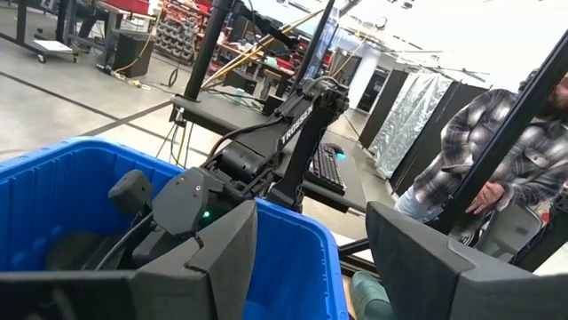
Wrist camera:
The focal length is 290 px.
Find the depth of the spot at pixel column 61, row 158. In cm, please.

Roughly 38.7 cm from the viewpoint.

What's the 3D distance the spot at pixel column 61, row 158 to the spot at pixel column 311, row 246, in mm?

Close to 383 mm.

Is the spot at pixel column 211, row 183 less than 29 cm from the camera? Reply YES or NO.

NO

